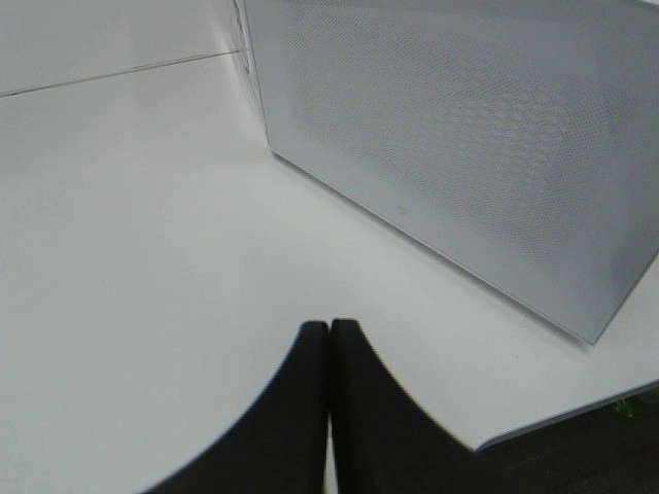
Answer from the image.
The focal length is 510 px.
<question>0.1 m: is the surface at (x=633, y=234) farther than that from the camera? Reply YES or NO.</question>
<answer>YES</answer>
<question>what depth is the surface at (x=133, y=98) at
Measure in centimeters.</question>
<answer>66.0 cm</answer>
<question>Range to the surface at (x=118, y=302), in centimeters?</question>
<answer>43.8 cm</answer>
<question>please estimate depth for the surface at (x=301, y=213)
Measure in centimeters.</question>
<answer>49.7 cm</answer>
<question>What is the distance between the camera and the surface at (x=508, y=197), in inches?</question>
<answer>13.7 in</answer>
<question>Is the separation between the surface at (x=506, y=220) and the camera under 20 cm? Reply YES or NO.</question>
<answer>NO</answer>
